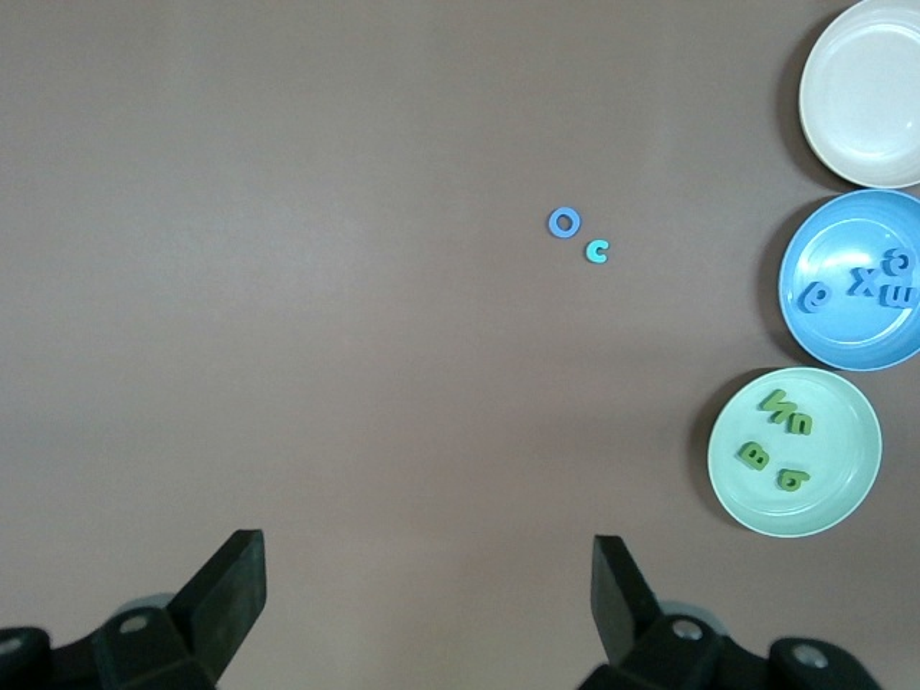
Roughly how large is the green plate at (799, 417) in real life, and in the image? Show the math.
Physical size ≈ 19.4 cm
Edge pixels: (709, 452), (880, 452)
Apparent size = 880 - 709 = 171 px
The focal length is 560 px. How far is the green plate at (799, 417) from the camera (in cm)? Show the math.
Distance from the camera = focal length * physical size / apparent size = 560 * 19.4 / 171 = 63.5 cm
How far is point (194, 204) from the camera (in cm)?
61.0
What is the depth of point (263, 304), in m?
0.62
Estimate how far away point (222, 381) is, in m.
0.63
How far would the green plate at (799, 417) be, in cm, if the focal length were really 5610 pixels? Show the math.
Distance from the camera = focal length * physical size / apparent size = 5610 * 19.4 / 171 = 636.5 cm
